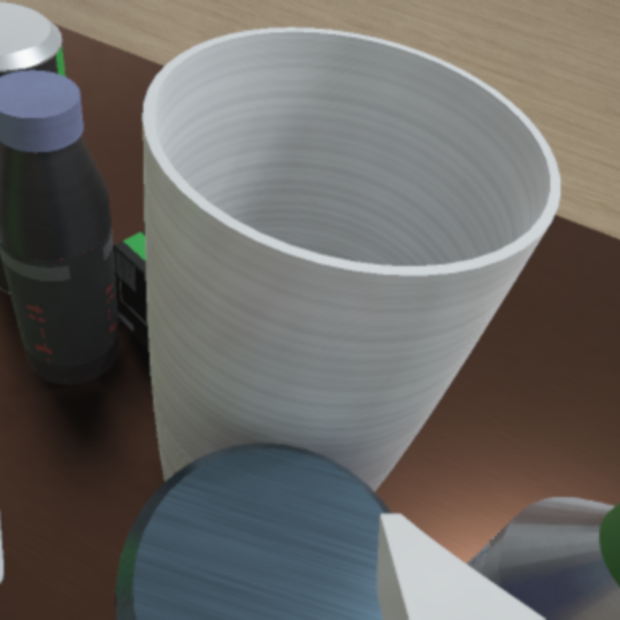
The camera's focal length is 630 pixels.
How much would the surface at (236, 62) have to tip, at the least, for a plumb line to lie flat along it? Approx. 0 degrees
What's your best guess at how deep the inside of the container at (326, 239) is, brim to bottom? Approx. 171 mm
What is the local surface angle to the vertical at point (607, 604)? Approx. 32 degrees
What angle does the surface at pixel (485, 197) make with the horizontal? Approx. 90 degrees
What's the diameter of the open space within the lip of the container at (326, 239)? Approx. 101 mm
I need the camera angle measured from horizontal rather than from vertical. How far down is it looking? Approx. 47 degrees
